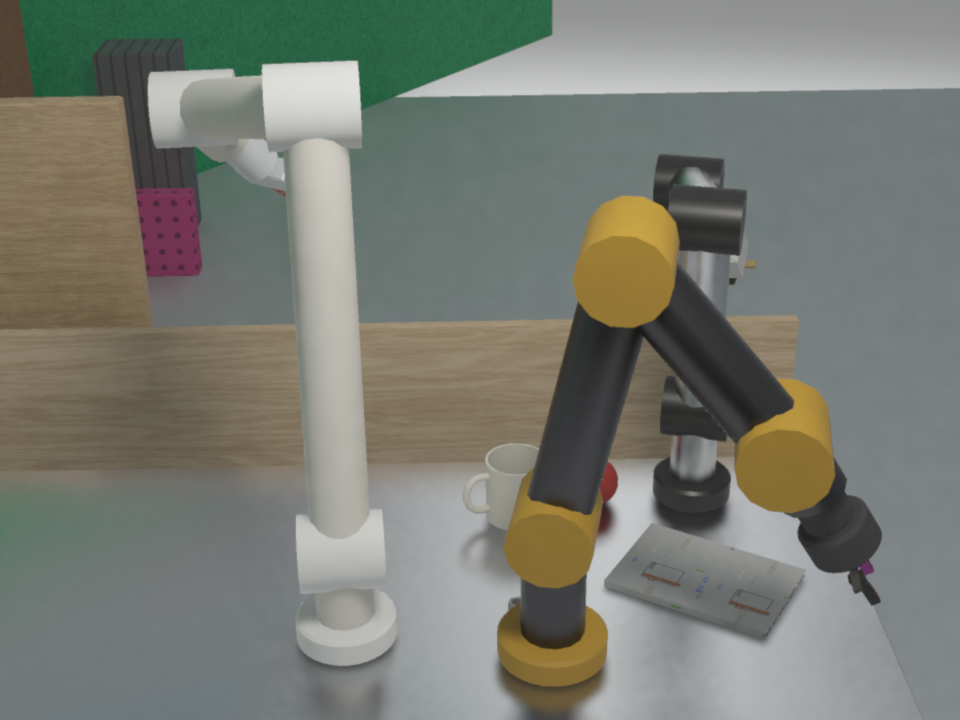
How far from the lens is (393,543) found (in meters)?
1.86

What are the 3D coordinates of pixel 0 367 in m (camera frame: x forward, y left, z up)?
(2.144, 0.732, -0.011)

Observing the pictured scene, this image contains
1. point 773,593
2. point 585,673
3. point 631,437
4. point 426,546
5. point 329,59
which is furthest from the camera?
point 329,59

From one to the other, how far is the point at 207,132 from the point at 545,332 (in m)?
0.68

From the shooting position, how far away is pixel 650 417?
2.21 m

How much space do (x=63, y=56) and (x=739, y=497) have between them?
3.38 meters

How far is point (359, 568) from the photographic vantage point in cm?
159.5

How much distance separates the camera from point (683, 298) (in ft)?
4.56

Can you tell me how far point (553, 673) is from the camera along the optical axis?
1.59m

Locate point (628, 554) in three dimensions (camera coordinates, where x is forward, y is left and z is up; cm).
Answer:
(181.8, -19.2, -25.2)

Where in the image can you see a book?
(706,580)

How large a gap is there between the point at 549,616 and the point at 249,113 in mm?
653

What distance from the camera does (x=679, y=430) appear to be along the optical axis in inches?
73.85

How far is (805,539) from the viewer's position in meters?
1.50

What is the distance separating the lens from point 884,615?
113.33 inches

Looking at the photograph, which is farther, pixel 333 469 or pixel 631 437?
pixel 631 437

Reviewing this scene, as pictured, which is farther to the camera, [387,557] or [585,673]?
[387,557]

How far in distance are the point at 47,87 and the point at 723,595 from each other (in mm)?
3521
